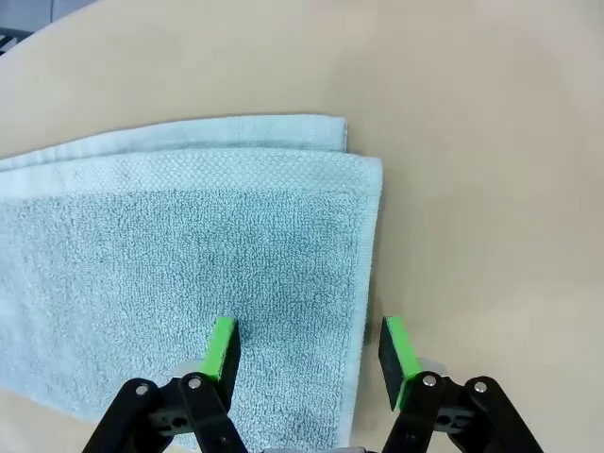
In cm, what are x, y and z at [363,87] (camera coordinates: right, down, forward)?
(2.6, -6.4, 13.8)

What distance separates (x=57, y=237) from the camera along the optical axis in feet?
0.548

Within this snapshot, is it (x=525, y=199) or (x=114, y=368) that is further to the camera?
(x=114, y=368)

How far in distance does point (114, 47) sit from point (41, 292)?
0.159 metres

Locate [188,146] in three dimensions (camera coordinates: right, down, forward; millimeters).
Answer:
(-53, -41, 150)

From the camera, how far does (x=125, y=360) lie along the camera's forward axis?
175 mm

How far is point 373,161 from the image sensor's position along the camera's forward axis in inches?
5.37

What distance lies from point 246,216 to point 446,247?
9.1 cm

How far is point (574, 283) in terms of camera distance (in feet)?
0.464

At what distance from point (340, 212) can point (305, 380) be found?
3.29 inches

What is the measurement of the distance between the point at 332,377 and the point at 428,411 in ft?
0.267

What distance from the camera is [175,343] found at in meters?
0.167

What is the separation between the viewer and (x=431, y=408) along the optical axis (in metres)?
0.080

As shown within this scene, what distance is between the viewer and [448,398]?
0.289 feet

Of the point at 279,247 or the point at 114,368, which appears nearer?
the point at 279,247

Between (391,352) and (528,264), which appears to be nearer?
(391,352)

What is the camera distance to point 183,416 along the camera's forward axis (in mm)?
88
